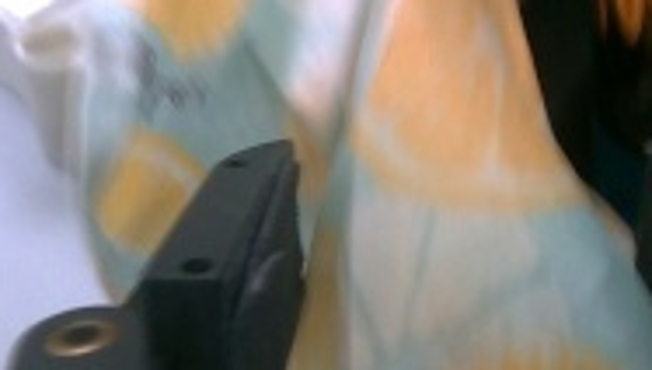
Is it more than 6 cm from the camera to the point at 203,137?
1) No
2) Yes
2)

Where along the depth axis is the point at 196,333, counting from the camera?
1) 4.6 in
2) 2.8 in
2)

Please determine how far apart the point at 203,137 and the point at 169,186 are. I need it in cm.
1.0 cm

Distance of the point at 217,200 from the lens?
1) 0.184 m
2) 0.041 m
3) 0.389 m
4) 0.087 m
4)

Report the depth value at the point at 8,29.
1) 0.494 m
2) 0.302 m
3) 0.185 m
3)

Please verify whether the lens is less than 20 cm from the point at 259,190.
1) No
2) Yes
2)

